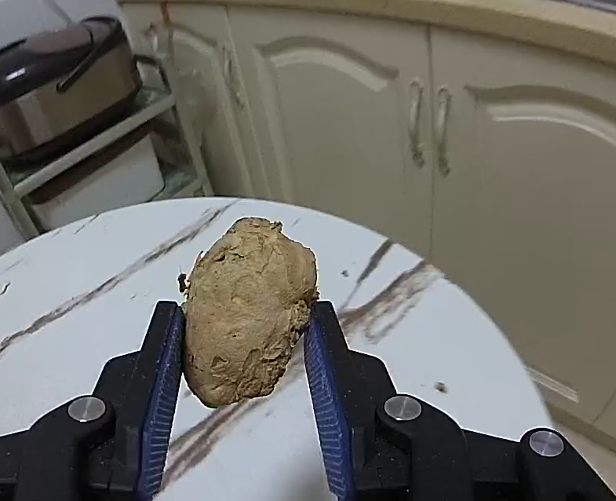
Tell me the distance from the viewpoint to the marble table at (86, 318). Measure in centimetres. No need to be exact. Maybe 35 centimetres.
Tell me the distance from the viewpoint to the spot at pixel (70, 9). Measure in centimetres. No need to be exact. Maybe 93 centimetres.
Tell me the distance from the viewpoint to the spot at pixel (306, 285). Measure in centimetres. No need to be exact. Maybe 12 centimetres.
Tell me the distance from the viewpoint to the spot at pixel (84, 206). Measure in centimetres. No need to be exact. Maybe 92 centimetres.
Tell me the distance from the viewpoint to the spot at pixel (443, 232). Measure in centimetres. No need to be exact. Maybe 79 centimetres.
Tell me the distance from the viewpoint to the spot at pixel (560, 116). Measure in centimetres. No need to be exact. Maybe 52 centimetres.
